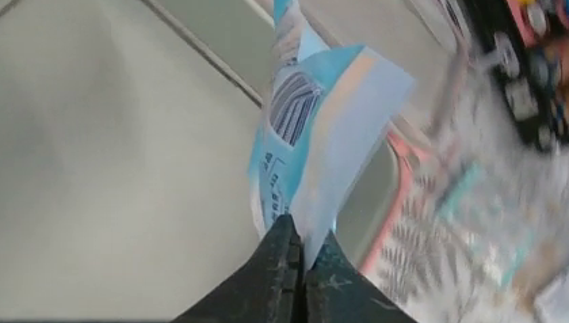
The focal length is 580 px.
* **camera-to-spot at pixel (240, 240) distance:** 0.381 metres.
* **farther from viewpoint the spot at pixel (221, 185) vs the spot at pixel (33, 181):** The spot at pixel (221, 185).
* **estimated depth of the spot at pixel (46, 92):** 0.336 metres.
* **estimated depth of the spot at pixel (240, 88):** 0.395 metres.
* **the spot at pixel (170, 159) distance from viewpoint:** 0.364 metres.
